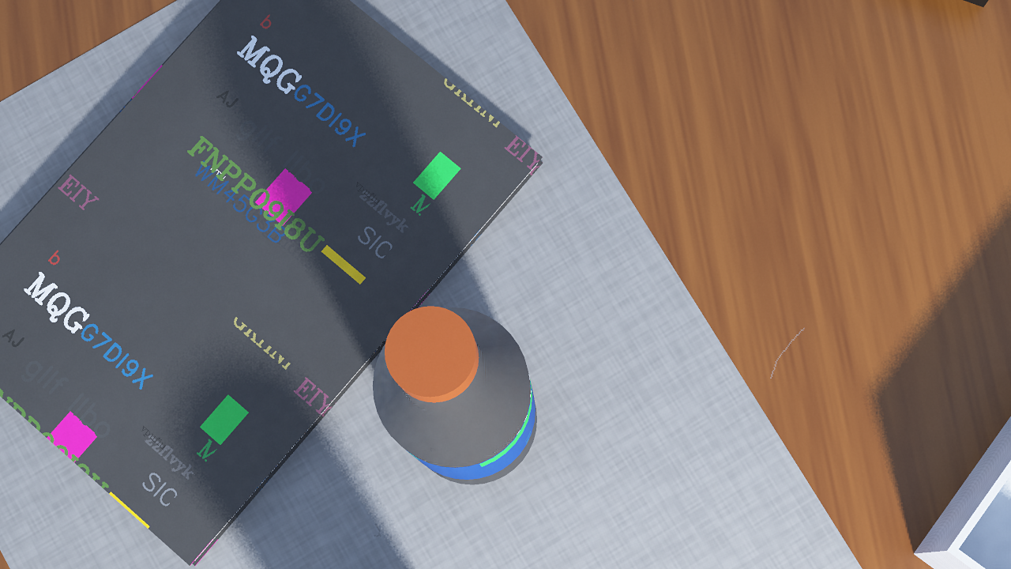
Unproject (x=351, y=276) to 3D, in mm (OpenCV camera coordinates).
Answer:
(-72, -3, 778)

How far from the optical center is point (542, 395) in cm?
77.6

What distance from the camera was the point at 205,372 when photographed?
0.773 metres

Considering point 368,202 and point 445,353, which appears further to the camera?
point 368,202

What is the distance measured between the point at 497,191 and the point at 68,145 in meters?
0.210

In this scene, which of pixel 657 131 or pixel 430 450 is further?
pixel 657 131

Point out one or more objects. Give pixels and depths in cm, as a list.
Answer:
- bottle [456, 393]: 55.7 cm

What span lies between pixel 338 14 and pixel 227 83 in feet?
0.205

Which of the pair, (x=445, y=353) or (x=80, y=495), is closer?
(x=445, y=353)

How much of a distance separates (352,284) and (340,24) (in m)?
0.126

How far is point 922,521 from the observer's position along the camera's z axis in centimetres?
76.0

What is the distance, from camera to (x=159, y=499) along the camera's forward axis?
0.763 meters

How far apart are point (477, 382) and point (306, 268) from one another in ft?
0.724

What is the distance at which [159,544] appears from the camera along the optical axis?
30.37 inches

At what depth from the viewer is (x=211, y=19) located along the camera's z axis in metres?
0.803

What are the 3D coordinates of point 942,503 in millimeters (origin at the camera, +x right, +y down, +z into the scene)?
(199, 99, 761)

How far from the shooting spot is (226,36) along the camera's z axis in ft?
2.628

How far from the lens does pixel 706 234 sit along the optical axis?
787 mm
